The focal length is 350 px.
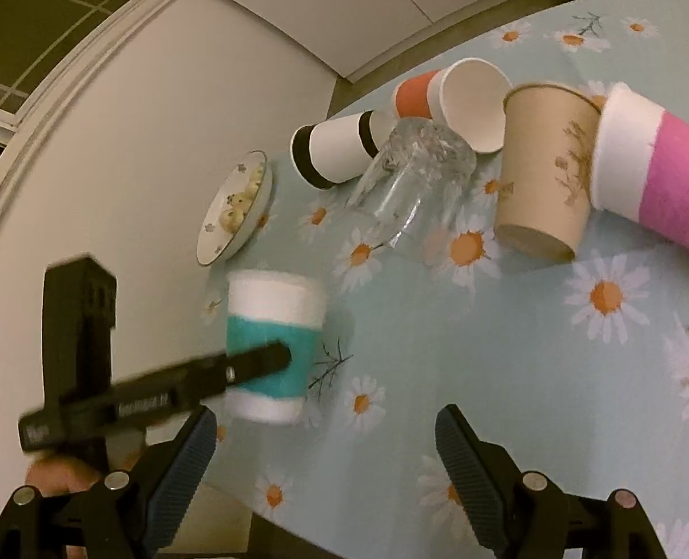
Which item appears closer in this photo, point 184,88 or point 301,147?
point 301,147

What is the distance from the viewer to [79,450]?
0.145m

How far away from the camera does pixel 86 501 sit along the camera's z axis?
0.166 feet

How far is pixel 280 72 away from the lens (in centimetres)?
122.1

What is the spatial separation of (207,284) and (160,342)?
0.279m

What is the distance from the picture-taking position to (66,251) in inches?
23.48

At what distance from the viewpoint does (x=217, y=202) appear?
24.13 inches

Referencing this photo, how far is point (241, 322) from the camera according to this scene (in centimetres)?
21.0

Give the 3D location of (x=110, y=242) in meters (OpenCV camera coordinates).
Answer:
(-0.536, -0.102, 0.679)

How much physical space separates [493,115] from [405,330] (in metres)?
0.174

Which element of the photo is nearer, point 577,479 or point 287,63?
point 577,479

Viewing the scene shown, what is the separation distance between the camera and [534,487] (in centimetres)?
6.6

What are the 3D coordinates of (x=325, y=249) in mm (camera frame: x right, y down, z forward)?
(-19, -30, 354)

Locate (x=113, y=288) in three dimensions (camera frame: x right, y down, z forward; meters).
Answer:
(-0.167, 0.002, 0.216)

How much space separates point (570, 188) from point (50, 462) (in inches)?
12.77

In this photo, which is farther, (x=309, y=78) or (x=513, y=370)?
(x=309, y=78)

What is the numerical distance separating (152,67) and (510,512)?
1.217m

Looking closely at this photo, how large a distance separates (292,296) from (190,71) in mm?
1100

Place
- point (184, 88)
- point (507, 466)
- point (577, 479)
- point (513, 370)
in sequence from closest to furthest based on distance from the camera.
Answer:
point (507, 466) → point (577, 479) → point (513, 370) → point (184, 88)

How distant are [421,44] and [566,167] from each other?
1.424m

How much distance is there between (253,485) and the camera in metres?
0.296

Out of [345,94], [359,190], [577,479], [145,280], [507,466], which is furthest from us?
[345,94]

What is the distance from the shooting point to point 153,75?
0.821 metres
